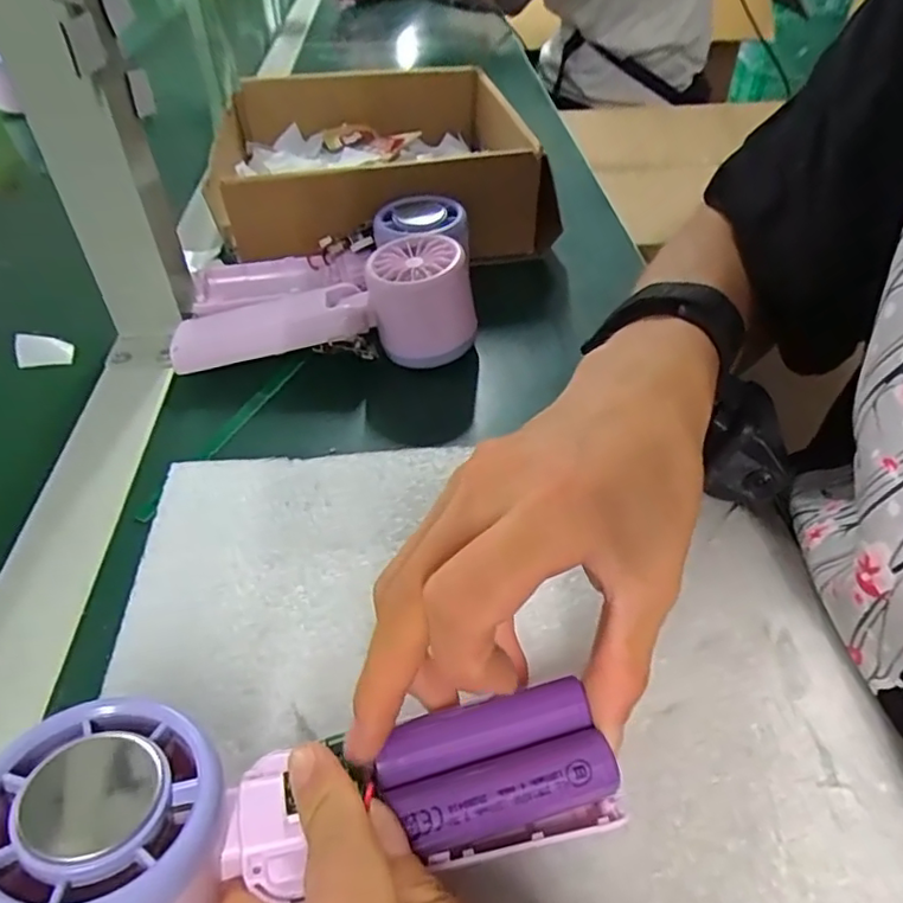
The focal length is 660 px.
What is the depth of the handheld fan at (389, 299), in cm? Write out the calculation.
Edge pixels: (177, 325), (477, 318)
True size ≈ 16.3 cm
Apparent size = sqrt((477 - 177)^2 + (325 - 318)^2) = 300 px
Depth = focal length * true size / apparent size = 660 * 16.3 / 300 = 35.9 cm
